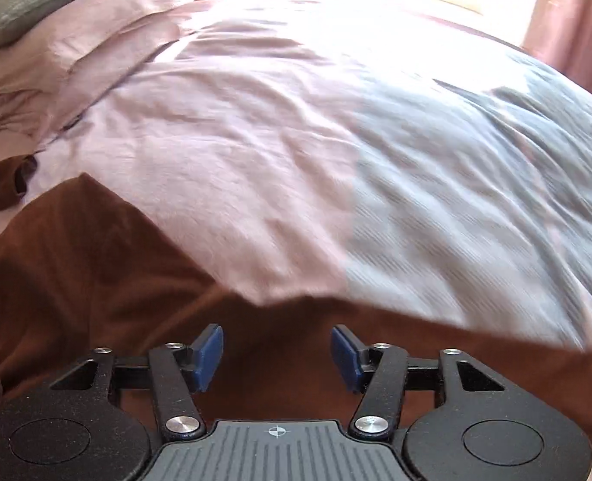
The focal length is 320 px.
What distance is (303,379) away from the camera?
20.4 cm

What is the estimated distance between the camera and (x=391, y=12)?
713 millimetres

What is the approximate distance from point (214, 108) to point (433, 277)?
1.077 feet

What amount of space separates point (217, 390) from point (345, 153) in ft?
0.856

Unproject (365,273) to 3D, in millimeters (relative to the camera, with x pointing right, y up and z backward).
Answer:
(55, -26, -253)

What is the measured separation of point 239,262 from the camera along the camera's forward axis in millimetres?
257

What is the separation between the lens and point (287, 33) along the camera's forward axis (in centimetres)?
56.0

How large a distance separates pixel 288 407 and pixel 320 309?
0.241 feet

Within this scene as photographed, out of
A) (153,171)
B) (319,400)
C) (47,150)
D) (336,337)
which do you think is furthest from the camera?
(47,150)

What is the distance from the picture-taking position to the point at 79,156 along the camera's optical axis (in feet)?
1.120

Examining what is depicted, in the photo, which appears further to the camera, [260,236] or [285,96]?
[285,96]

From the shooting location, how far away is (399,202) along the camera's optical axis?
29.7 cm

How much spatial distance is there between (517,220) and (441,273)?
13.4 centimetres

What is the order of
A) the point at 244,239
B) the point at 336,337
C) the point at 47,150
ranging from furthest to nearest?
the point at 47,150 > the point at 244,239 > the point at 336,337

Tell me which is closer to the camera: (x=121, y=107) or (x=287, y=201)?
(x=287, y=201)

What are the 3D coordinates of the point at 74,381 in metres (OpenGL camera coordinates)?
(-0.060, -0.038, -0.068)

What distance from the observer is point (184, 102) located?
15.96 inches

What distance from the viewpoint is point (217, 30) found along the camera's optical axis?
23.20 inches

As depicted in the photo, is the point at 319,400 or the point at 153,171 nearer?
the point at 319,400

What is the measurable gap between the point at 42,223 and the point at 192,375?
11.01 inches

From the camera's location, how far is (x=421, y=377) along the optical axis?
8.7 cm

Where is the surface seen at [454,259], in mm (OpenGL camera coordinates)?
(138, -15, -260)

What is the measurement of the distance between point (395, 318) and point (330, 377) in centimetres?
6.6
